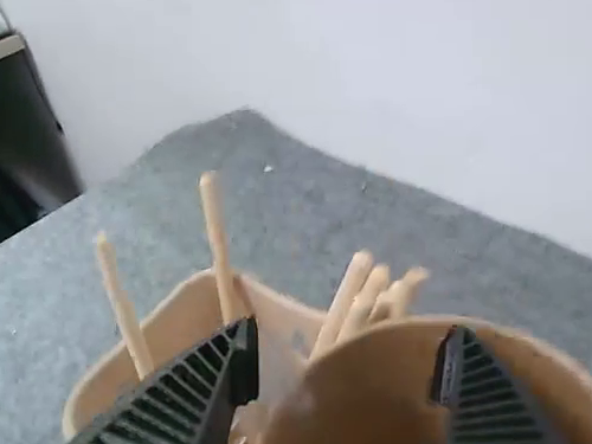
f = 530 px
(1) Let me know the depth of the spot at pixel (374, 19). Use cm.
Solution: It's 38.7 cm away.
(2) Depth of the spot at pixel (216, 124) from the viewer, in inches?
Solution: The camera is 22.9 in from the spot at pixel (216, 124).
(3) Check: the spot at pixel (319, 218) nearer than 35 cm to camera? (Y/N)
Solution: N.
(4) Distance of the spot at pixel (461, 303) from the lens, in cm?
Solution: Roughly 37.1 cm from the viewpoint.
